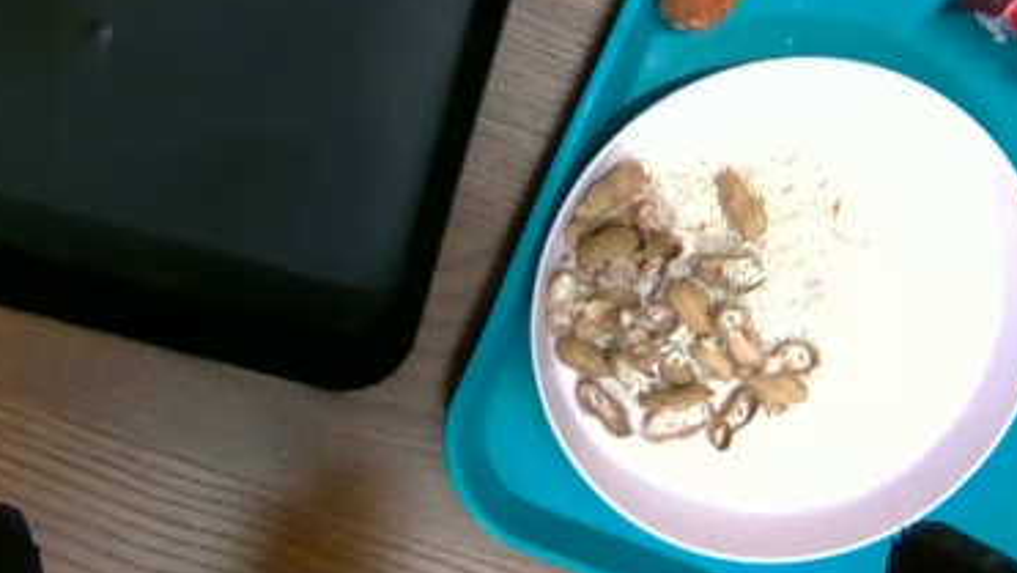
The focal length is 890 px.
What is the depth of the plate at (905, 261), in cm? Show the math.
Real size ≈ 18.9 cm
Edges: (789, 61), (789, 560)
Apparent size = 560 − 61 = 499 px
Depth = focal length × real size ÷ apparent size = 890 × 18.9 ÷ 499 = 33.7 cm
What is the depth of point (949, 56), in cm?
32.2
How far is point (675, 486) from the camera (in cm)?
34.2
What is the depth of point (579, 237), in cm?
31.6
